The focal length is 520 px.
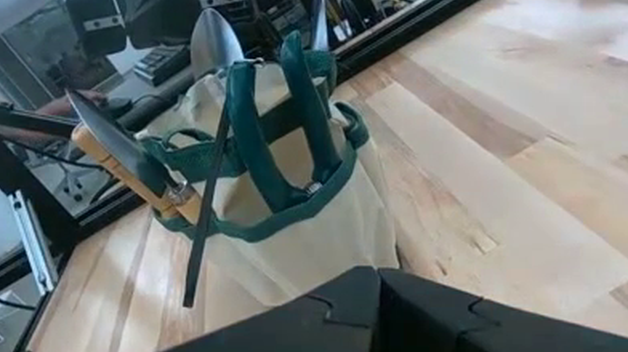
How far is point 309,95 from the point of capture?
232 mm

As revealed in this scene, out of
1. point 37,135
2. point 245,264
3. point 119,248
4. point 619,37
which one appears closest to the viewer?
point 245,264

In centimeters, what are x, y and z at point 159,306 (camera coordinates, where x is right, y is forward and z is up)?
(-14.1, 47.2, -12.0)

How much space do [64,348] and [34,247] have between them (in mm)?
227

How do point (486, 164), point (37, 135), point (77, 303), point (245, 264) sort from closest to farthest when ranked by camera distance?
point (245, 264) → point (486, 164) → point (77, 303) → point (37, 135)

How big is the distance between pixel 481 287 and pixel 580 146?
0.431ft

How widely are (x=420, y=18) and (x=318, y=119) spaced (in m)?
0.541

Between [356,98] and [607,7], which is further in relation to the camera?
[356,98]

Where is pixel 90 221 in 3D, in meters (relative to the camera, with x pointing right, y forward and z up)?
(-0.320, 0.748, -0.066)

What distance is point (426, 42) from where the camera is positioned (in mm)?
672

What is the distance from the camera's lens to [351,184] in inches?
9.85

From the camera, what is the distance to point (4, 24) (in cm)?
406.9

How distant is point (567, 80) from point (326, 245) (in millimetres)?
292

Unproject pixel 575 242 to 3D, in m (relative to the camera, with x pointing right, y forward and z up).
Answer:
(0.147, 0.284, -0.037)

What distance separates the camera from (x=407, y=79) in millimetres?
607

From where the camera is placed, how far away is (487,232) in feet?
1.074

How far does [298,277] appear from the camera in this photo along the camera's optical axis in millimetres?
251

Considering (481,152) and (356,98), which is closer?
(481,152)

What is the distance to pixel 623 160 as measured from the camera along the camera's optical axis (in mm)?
315

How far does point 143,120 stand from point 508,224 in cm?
80.2

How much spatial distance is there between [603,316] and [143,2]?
455mm

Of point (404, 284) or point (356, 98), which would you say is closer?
point (404, 284)

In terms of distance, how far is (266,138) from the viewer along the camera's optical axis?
23.6 centimetres
